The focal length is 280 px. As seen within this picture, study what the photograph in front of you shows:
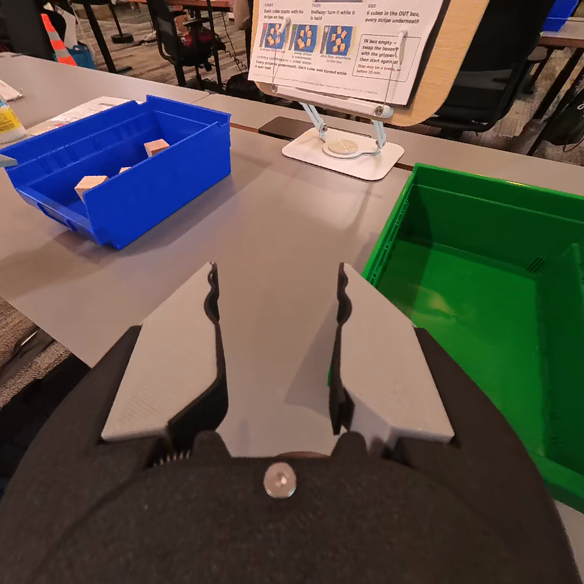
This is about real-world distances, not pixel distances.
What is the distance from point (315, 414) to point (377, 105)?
425mm

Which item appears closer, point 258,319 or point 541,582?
point 541,582

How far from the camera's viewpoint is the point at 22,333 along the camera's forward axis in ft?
3.770

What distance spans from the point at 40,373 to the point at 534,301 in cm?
149.9

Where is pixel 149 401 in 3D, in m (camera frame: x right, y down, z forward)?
(-0.035, 0.027, 0.066)

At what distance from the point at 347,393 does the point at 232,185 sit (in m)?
0.512

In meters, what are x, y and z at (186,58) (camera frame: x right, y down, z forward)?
(-0.956, -2.087, 2.408)

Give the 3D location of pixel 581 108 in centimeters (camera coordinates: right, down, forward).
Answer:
(160.8, -102.6, 162.2)

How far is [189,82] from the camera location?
314.8 centimetres

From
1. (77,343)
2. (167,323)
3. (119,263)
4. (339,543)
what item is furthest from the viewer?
(119,263)

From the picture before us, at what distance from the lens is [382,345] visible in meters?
0.086

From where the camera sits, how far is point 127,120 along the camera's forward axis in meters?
0.505

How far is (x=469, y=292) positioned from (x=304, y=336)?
0.219 m

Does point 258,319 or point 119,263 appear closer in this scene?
point 258,319

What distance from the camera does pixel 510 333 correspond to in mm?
323

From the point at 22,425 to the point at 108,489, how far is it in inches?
20.78

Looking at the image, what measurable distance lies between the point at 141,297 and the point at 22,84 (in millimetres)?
1166

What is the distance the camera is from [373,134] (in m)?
0.651

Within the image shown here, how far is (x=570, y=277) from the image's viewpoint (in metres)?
0.323

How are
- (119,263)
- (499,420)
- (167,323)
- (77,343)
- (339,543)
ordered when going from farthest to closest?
(119,263) > (77,343) > (167,323) > (499,420) > (339,543)

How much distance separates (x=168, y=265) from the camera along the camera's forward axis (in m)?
0.381

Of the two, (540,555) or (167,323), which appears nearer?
(540,555)

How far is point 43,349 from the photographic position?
1104 millimetres
